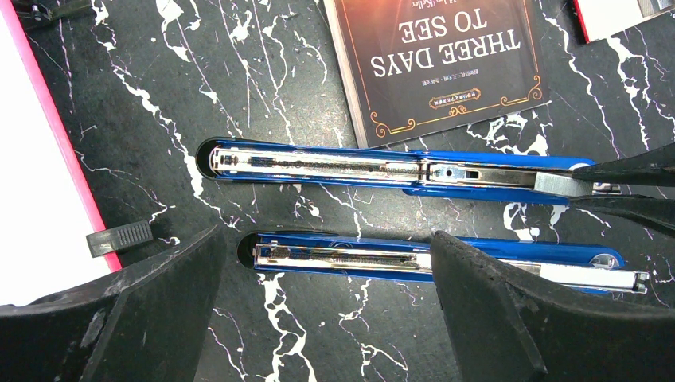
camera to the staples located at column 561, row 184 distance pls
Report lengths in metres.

0.218 m

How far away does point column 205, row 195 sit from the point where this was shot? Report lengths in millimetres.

233 mm

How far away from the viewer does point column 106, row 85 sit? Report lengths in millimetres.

222 mm

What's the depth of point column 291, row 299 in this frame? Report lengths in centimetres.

24.4 cm

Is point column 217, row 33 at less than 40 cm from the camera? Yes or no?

Yes

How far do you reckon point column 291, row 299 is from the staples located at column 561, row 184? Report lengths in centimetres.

19.5 cm

